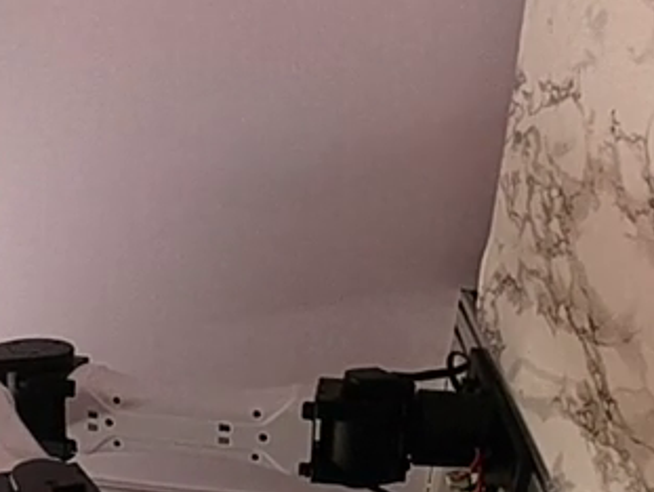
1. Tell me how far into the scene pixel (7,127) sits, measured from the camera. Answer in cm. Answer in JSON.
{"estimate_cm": 71.1}
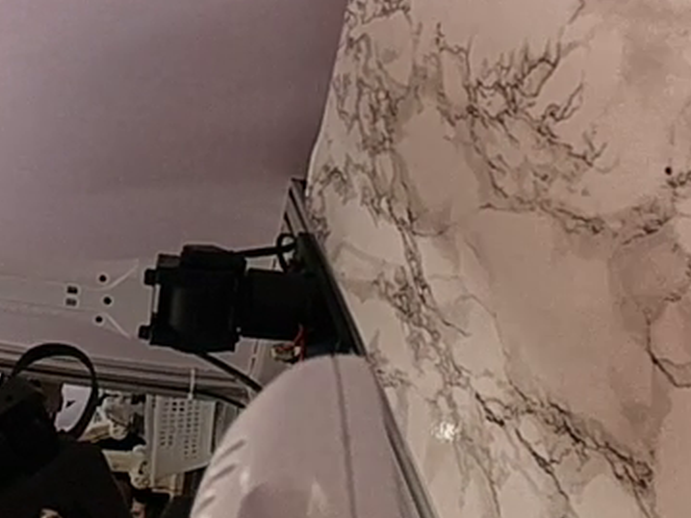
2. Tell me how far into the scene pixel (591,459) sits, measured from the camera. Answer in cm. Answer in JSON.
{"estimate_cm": 22.7}
